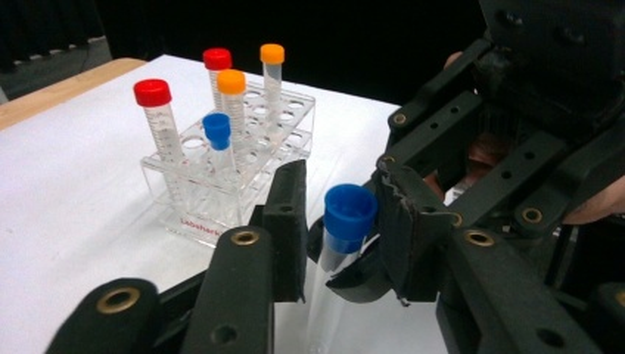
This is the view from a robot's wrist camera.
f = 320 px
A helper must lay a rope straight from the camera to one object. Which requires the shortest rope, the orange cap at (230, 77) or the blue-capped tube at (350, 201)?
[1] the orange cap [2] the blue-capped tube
[2]
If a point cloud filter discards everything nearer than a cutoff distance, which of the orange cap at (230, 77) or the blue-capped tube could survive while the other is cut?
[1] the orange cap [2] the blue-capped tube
[1]
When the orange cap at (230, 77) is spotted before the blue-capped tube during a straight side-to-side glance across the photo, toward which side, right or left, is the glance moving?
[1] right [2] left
[1]
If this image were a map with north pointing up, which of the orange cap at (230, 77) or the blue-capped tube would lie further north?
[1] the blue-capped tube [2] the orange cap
[2]
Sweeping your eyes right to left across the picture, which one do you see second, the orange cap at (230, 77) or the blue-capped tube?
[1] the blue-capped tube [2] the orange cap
[2]
